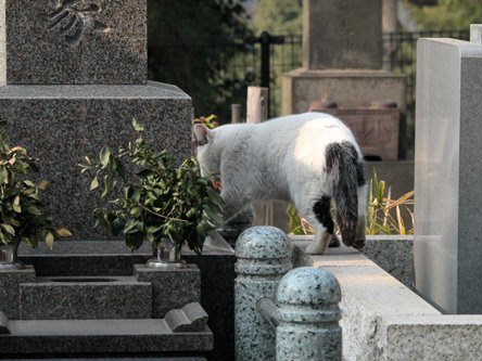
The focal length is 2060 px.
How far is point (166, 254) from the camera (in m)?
9.04
